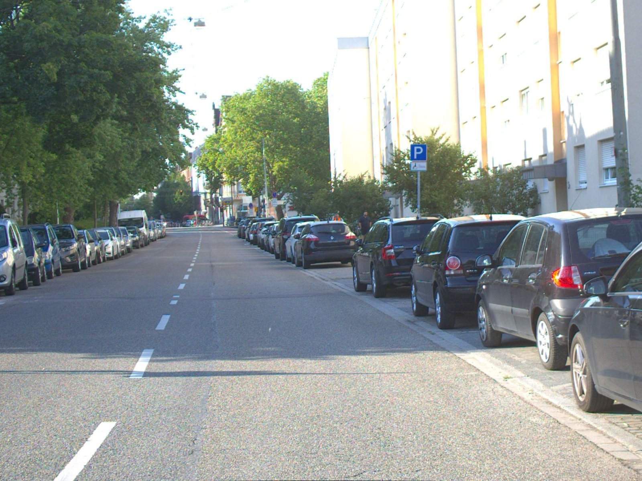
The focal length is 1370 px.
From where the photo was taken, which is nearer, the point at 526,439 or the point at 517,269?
the point at 526,439

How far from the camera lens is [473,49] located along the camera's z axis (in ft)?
239

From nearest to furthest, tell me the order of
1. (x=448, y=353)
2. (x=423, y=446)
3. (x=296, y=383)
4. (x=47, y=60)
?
(x=423, y=446) < (x=296, y=383) < (x=448, y=353) < (x=47, y=60)

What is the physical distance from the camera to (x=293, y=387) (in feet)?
43.5

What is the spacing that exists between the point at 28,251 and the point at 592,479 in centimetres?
2457

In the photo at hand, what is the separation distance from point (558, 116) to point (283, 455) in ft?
136

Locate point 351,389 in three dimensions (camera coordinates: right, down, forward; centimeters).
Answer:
(29, 140, 1300)

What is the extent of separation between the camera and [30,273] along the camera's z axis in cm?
3178

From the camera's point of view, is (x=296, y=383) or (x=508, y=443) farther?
(x=296, y=383)

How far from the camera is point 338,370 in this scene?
14.7 meters

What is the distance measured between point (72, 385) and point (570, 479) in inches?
255

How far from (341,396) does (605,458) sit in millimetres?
3794

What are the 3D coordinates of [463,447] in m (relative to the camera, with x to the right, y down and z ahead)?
(0.98, 1.42, 9.50)

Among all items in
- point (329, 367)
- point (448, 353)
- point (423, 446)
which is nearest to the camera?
point (423, 446)

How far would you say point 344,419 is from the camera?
36.2 ft

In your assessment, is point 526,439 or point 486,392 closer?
point 526,439

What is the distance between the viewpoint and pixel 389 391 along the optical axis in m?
12.8

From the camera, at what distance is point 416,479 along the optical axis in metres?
8.37

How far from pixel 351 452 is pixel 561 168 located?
3774cm

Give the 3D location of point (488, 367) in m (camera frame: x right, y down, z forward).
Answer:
(1.78, 1.34, 14.53)

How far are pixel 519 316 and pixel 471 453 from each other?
5.22m

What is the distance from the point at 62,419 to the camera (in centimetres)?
1120

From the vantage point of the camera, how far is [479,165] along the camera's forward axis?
199 ft
